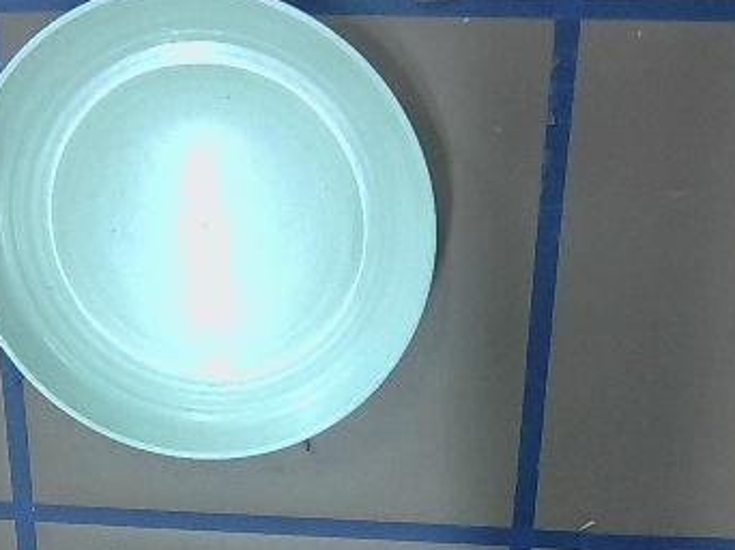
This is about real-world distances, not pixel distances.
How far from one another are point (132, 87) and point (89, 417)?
142 mm

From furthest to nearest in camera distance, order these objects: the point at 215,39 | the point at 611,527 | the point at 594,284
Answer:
the point at 611,527 > the point at 594,284 > the point at 215,39

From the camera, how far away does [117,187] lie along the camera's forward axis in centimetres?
42.5

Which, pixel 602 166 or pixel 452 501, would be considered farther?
pixel 452 501

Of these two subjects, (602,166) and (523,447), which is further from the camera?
(523,447)

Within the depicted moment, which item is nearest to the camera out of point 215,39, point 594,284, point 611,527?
point 215,39

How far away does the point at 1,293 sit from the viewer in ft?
1.388

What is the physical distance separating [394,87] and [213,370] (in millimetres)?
145

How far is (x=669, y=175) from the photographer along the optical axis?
42.2cm

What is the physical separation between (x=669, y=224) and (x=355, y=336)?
0.140 m

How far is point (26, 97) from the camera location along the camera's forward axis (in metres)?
0.405

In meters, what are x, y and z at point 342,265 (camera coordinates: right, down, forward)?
(-0.011, -0.004, 0.428)

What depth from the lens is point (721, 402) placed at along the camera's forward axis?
1.466 feet

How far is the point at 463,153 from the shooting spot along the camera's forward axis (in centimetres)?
42.3

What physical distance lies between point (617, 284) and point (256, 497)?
0.192m

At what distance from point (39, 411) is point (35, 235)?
3.48 inches

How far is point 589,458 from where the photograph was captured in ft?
1.498

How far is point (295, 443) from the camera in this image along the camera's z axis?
461 millimetres

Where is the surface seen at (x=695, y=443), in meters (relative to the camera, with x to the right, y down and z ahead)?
(0.147, 0.076, 0.452)

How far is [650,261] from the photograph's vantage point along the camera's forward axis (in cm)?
43.1

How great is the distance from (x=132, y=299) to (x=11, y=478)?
4.52 inches

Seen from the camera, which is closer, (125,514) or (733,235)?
(733,235)

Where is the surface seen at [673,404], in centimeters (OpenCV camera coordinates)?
(13.5, 5.8, 44.8)
